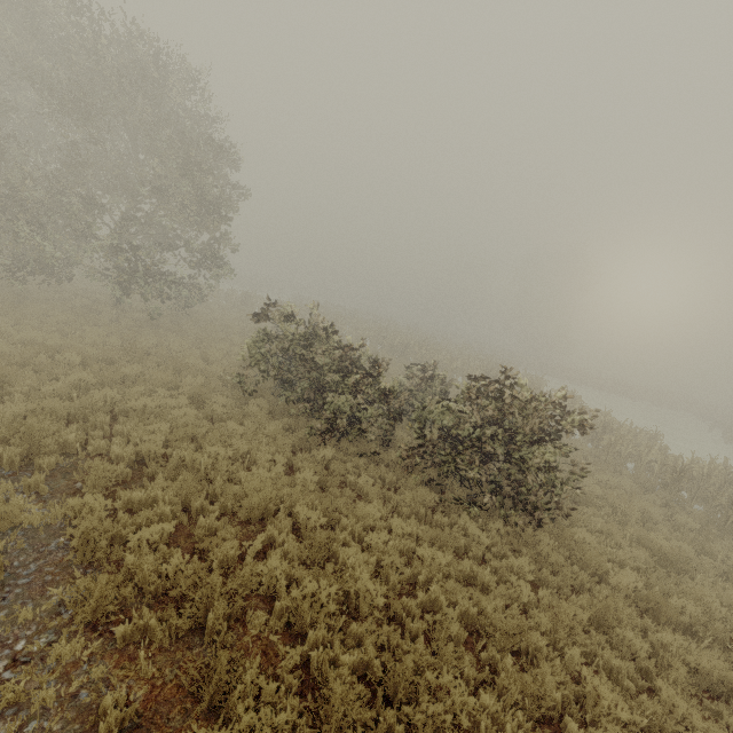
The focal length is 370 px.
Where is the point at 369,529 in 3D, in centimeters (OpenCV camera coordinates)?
(5, 309, 693)

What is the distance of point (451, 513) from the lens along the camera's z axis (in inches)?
330

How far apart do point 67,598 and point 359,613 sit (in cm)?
379

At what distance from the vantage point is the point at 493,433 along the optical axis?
8289mm

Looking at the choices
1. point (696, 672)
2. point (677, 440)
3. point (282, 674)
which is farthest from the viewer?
point (677, 440)

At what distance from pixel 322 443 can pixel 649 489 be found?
41.7ft

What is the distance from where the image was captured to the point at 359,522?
7.28 metres

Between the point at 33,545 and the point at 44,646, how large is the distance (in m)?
1.74

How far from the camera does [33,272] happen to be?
16.0 m

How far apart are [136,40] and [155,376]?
14145mm

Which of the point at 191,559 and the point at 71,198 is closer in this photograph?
the point at 191,559

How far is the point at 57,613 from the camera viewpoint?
14.6 ft

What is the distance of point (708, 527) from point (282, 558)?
1290cm

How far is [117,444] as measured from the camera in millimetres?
7941

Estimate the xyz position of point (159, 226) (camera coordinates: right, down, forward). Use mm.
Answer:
(-11299, -7668, 20031)

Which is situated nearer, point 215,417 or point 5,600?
point 5,600

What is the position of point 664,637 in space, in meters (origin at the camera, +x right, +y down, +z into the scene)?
(5.04, 4.58, 6.19)

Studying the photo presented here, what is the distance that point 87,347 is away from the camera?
12562 millimetres

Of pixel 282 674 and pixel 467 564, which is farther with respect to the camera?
pixel 467 564

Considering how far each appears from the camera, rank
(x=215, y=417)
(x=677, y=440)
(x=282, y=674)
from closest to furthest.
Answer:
(x=282, y=674), (x=215, y=417), (x=677, y=440)

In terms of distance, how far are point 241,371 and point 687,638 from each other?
14.1 meters

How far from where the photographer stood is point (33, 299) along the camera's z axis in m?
16.4
